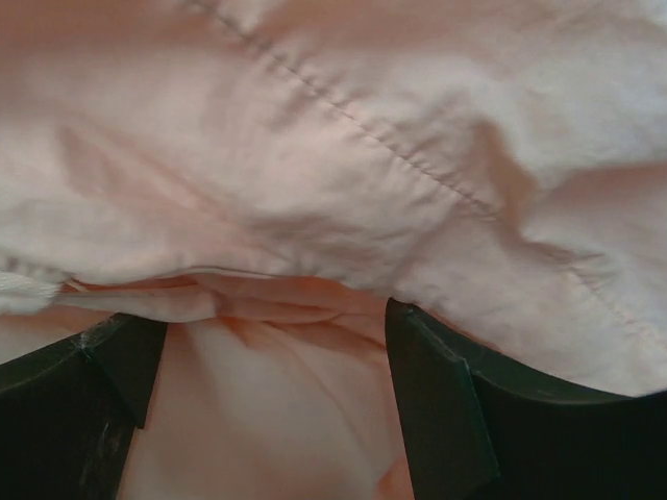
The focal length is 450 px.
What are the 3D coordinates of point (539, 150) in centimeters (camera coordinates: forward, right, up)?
(13.4, 5.9, 2.9)

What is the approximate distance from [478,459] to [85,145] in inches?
4.38

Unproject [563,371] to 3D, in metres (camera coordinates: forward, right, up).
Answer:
(0.153, 0.075, -0.040)

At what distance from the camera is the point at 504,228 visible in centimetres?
14.0

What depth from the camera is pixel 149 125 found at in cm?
11.0

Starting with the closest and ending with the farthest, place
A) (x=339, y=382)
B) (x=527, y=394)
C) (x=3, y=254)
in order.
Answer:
(x=527, y=394) → (x=3, y=254) → (x=339, y=382)

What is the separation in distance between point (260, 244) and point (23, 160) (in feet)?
0.205

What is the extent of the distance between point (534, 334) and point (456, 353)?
6.6cm

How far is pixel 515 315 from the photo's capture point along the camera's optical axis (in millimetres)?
145

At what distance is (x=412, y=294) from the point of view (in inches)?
5.35

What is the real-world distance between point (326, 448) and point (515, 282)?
79 millimetres

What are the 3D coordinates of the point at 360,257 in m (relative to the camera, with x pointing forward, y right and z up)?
(0.126, 0.007, -0.002)

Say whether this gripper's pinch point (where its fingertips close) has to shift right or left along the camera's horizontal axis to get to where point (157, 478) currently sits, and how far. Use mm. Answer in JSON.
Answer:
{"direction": "left", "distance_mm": 29}

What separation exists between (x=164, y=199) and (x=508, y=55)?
10.2 cm

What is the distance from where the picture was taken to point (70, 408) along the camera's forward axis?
0.254ft

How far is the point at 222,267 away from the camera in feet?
0.360

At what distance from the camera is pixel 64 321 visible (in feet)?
0.372

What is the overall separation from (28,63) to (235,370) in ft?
0.323

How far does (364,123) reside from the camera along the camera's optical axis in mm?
120

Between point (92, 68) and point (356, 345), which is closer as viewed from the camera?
point (92, 68)

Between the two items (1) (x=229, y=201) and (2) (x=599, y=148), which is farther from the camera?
(2) (x=599, y=148)

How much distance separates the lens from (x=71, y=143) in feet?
0.357

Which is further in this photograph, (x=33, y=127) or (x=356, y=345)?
(x=356, y=345)

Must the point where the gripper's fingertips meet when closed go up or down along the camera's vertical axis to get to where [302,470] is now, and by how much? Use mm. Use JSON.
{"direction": "down", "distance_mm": 50}

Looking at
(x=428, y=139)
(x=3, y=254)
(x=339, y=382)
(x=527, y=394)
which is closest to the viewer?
(x=527, y=394)

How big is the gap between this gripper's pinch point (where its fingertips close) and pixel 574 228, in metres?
0.099

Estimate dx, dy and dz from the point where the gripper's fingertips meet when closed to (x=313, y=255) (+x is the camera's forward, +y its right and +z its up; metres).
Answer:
(-0.027, 0.014, 0.018)
